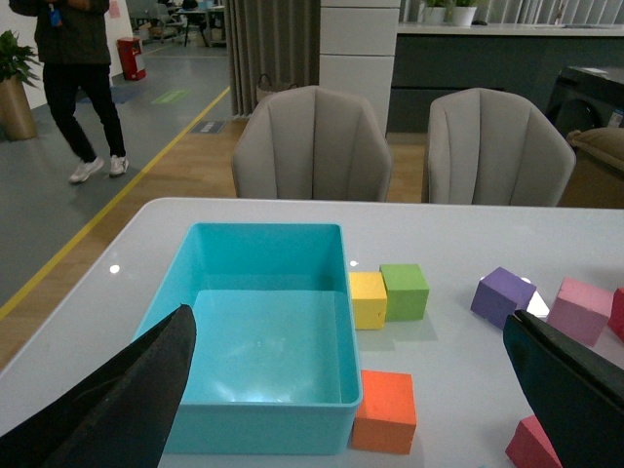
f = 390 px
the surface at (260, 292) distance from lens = 62.3 centimetres
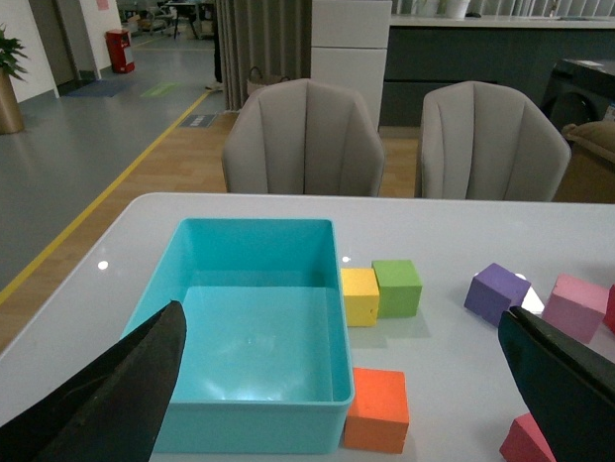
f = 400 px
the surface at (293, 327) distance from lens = 55.4 centimetres
